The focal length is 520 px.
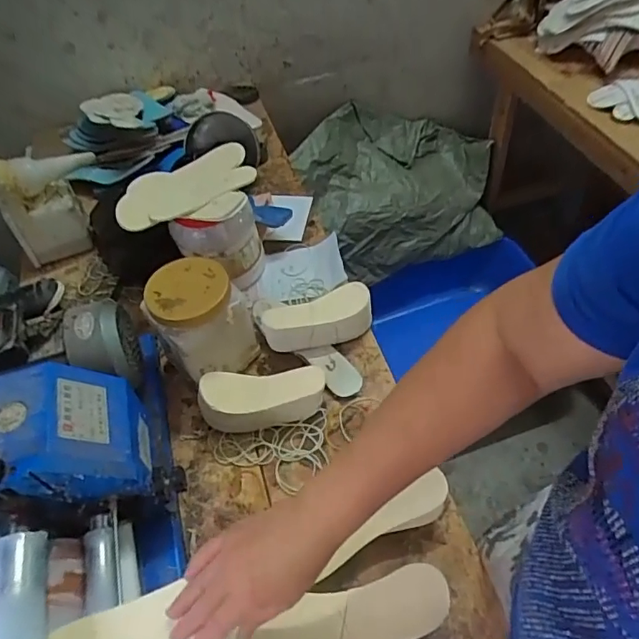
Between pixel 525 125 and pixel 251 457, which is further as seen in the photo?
pixel 525 125

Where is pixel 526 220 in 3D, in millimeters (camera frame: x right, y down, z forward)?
(694, -331, 1734)

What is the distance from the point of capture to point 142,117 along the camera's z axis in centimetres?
119.7

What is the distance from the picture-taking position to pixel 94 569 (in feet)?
1.818

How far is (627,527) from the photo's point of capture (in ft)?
0.674

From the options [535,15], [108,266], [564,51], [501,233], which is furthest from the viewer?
[501,233]

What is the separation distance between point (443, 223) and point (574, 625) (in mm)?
1399

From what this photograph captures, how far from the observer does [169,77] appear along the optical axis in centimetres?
132.2

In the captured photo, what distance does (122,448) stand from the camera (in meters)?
0.595

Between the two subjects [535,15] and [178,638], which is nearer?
[178,638]

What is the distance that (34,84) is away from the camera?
1.259 m

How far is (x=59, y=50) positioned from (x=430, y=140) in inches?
41.53

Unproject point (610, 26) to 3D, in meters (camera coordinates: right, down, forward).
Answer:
(0.694, -0.699, 1.230)

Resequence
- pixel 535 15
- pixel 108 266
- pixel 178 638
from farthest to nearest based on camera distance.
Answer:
pixel 535 15 → pixel 108 266 → pixel 178 638

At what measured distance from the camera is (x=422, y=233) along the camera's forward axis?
5.096ft

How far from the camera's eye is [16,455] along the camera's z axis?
1.697 feet

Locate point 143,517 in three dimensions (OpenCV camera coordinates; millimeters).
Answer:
(-215, 242, 631)

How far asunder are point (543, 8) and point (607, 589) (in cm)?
156.1

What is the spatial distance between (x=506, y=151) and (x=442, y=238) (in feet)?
1.049

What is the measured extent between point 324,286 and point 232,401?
303 mm

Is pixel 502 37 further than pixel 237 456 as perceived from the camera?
Yes

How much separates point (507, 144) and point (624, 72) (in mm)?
351

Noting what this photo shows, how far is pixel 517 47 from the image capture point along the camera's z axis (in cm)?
133.5
